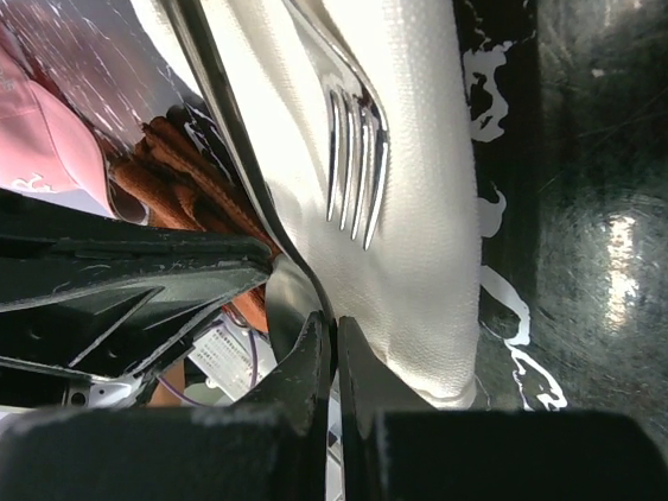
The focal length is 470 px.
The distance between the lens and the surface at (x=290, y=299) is 15 centimetres.
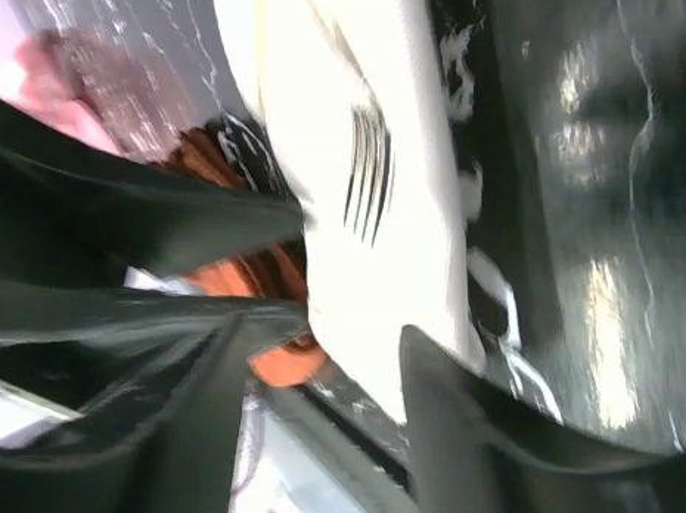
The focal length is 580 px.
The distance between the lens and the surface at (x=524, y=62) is 12 centimetres.
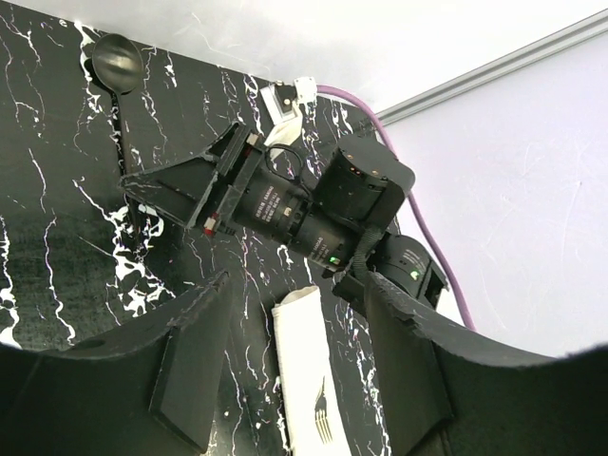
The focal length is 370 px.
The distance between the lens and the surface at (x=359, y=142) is 30 centimetres.
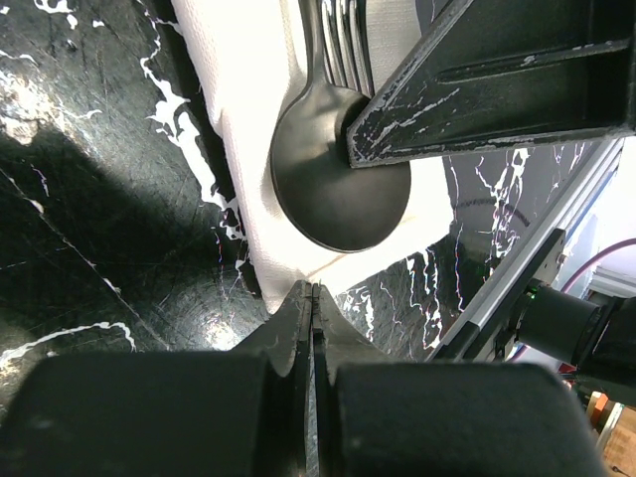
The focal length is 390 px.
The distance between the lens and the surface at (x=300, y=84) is 12 centimetres.
